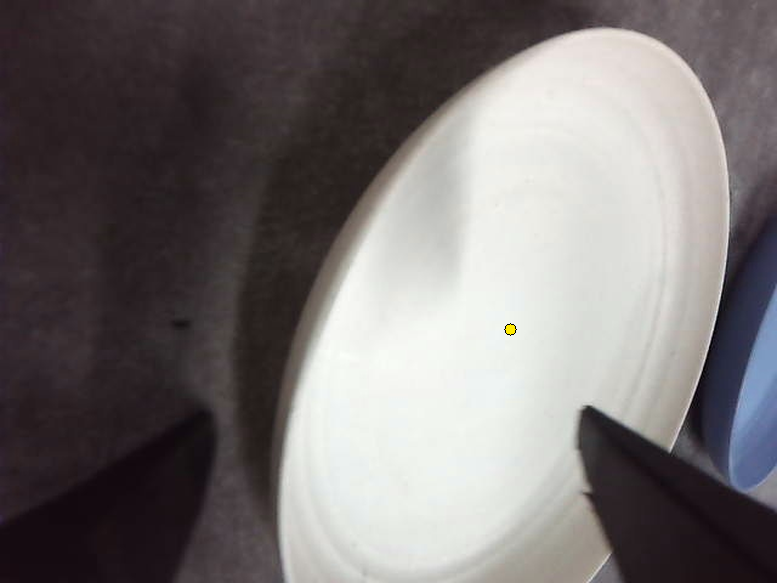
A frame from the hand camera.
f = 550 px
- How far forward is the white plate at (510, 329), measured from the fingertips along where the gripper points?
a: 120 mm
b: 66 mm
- b
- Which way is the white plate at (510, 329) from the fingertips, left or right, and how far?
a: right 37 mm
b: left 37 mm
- a
